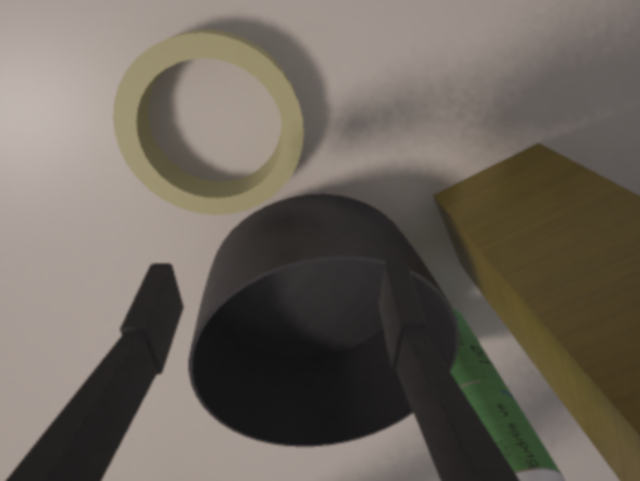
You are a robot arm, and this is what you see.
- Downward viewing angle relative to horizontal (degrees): 56
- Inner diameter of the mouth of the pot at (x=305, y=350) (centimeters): 15.5
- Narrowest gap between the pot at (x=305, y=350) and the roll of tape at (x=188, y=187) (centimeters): 1.2
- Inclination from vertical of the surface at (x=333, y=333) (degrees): 90
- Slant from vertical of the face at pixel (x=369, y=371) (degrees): 3
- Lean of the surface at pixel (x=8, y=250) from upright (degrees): 90
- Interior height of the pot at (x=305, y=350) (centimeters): 7.3
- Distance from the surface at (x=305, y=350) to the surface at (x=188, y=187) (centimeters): 17.5
